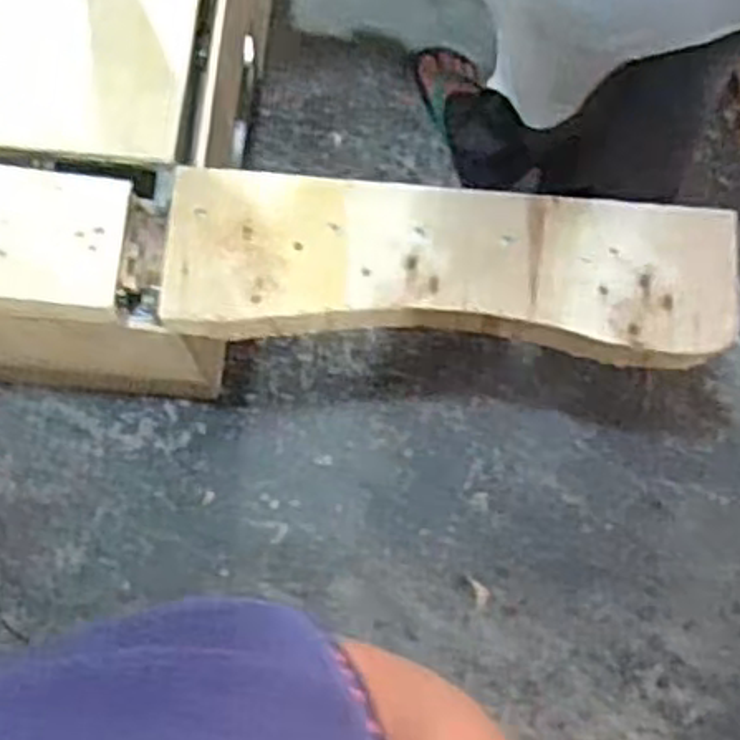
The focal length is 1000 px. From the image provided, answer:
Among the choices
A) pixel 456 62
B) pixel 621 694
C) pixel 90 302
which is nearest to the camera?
pixel 90 302

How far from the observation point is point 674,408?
1372 mm

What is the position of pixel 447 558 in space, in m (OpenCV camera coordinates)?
(0.105, 0.253, 1.344)

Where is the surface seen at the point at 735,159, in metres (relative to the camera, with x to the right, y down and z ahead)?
(0.549, -0.315, 1.467)

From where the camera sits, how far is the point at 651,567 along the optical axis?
134.7cm

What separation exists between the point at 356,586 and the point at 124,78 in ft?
2.289

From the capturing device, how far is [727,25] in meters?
0.725

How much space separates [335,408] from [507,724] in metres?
0.469

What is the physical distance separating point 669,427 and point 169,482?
2.241 feet

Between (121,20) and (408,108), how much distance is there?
1.717 feet

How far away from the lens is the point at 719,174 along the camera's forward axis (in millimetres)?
1482

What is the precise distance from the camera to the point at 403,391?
1383mm

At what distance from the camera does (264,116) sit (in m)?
1.441

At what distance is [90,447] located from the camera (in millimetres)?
1346

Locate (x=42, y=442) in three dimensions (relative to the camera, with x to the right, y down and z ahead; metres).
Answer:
(-0.427, 0.095, 1.338)

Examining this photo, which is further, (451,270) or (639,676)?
(639,676)

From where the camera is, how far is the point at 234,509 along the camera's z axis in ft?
4.381

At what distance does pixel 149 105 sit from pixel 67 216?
0.450ft

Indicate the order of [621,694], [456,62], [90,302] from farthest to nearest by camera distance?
[456,62] → [621,694] → [90,302]

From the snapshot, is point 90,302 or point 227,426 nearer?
point 90,302

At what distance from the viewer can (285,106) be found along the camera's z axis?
4.748 feet

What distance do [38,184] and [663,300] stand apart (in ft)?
2.084

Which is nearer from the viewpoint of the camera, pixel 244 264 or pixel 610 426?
pixel 244 264
